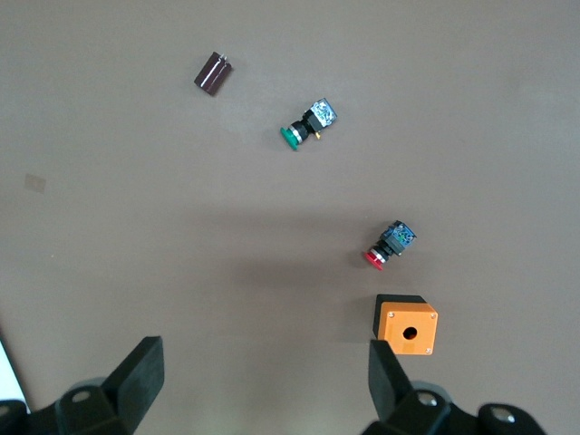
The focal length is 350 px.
(1) Along the approach direction, how far is the orange box at pixel (405, 321) past the fingertips? A rough figure will do. Reply in plain English.
Solution: About 34 centimetres along the axis.
(2) How far apart sideways are the gripper tips and the orange box at pixel (405, 321), and in what direction? A rough figure will do. Reply in plain English.
Solution: Maybe 18 centimetres right.
